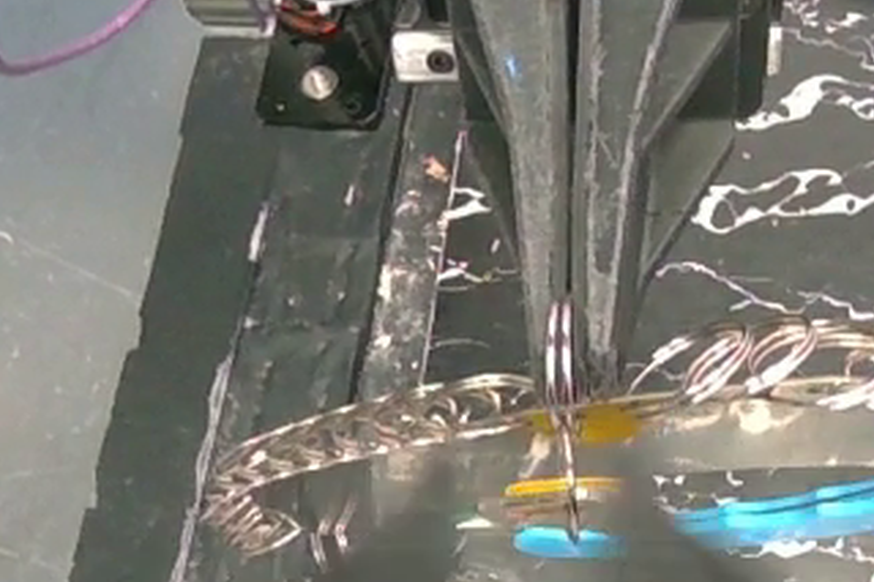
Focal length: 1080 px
The remaining forward travel before the fingers are even with the yellow-orange key located at [604, 419] is 13 mm.
Seen from the wrist camera, the yellow-orange key located at [604, 419] is offset from the fingertips by 11 mm to the right.
